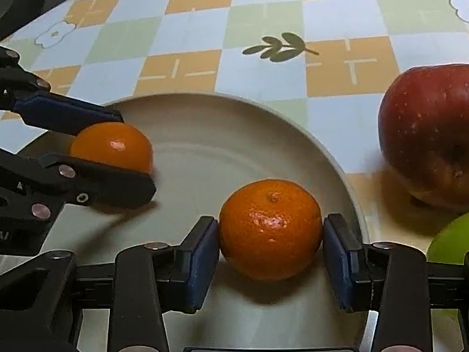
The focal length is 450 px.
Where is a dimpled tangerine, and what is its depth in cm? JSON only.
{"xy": [271, 228], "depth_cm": 13.6}
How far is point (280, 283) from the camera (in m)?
0.169
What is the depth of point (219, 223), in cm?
14.3
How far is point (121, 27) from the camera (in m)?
0.347
